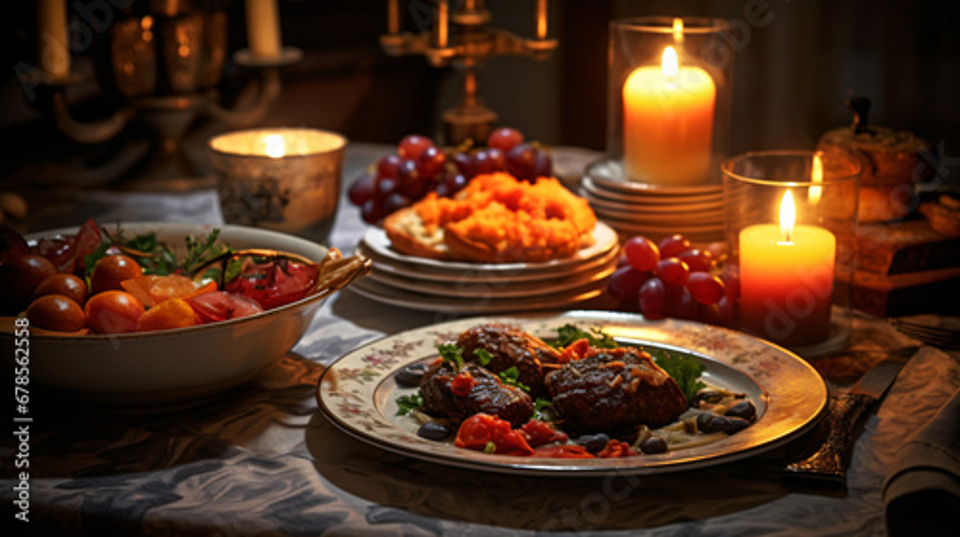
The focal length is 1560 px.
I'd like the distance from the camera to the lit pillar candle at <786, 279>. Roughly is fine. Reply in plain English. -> Its depth is about 98 cm.
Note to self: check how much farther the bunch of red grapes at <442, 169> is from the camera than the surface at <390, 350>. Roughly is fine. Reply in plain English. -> It's 27 cm deeper.
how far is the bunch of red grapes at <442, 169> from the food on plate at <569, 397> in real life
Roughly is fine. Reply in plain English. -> Close to 40 cm.
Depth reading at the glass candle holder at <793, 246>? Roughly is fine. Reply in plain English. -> Approximately 98 cm.
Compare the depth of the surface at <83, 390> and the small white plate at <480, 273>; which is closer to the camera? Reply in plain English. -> The surface at <83, 390> is nearer.
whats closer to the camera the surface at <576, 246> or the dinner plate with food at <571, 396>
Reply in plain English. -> That's the dinner plate with food at <571, 396>.
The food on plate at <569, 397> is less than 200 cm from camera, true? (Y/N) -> Y
